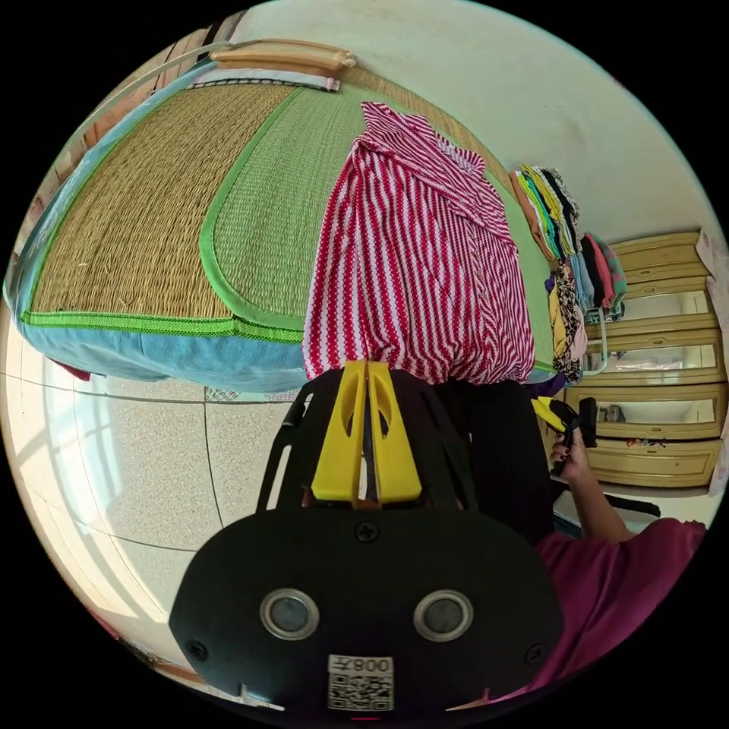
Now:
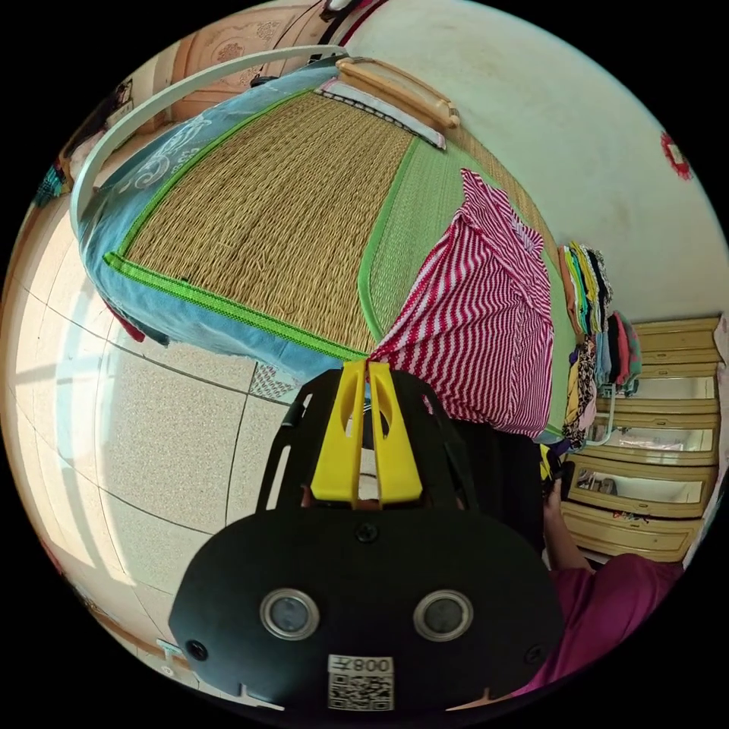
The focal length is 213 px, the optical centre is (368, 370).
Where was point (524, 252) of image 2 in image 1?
[460, 171]
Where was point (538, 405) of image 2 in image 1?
[519, 340]
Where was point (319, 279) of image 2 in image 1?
[157, 256]
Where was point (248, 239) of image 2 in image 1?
[99, 249]
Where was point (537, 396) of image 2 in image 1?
[515, 330]
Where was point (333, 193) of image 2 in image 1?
[182, 167]
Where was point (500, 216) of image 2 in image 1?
[420, 138]
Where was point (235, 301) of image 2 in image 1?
[90, 311]
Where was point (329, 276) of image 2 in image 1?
[168, 248]
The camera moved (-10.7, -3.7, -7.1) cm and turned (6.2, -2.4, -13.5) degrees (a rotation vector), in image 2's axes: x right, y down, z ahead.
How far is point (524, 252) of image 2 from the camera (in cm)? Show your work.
In image 1: (460, 171)
Lens distortion: too large to triangulate
Estimated depth ~ 45.0 cm
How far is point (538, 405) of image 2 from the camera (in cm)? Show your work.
In image 1: (519, 340)
Lens distortion: too large to triangulate
Estimated depth ~ 45.2 cm
